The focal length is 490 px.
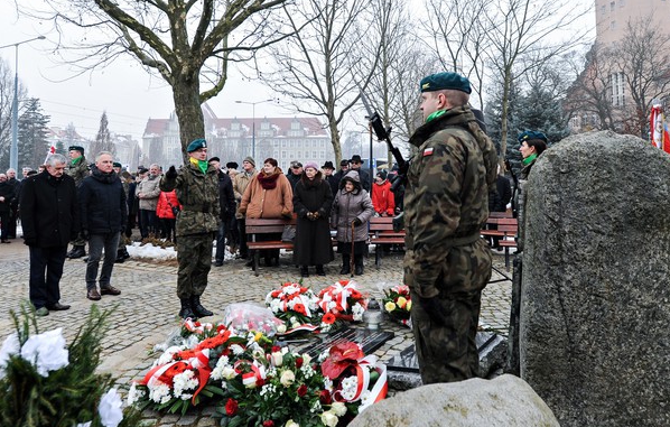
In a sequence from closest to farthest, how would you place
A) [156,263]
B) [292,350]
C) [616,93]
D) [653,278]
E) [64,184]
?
[653,278], [292,350], [64,184], [156,263], [616,93]

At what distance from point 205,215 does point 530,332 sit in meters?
4.54

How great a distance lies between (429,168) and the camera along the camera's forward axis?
2.87 m

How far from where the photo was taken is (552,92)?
27.0 meters

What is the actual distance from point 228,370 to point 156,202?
11118mm

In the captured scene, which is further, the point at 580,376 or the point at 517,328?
the point at 517,328

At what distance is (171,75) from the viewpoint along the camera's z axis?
11232 millimetres

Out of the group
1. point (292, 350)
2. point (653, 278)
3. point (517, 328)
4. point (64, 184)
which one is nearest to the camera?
point (653, 278)

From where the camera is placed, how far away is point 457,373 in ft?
9.82

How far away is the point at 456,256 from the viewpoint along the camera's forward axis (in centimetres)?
301

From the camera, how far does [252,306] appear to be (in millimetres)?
5270

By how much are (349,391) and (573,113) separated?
130 ft

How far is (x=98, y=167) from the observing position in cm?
770

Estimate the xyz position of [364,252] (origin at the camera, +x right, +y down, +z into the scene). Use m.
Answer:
(0.63, 0.84, 10.38)

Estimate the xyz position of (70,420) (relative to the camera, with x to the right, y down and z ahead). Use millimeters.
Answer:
(-686, 539, 1284)

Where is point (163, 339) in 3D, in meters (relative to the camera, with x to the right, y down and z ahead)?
(-1.84, 1.35, 5.32)

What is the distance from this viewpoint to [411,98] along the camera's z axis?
29.7 m

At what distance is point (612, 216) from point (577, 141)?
0.47 m

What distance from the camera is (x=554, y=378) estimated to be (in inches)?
109

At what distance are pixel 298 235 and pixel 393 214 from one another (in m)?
3.35

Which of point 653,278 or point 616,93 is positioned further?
point 616,93

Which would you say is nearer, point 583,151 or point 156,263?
point 583,151

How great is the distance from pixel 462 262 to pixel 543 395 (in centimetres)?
89
